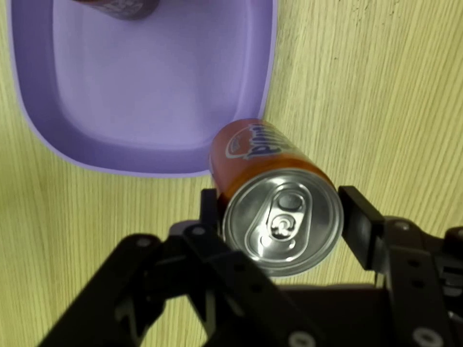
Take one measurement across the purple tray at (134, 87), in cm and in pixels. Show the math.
Actual size ≈ 18.0 cm
Edge pixels: (17, 88), (267, 88)
Size in pixels = 267 - 17 = 250 px
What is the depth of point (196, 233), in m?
0.123
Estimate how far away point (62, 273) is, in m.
0.345
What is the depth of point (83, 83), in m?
0.281
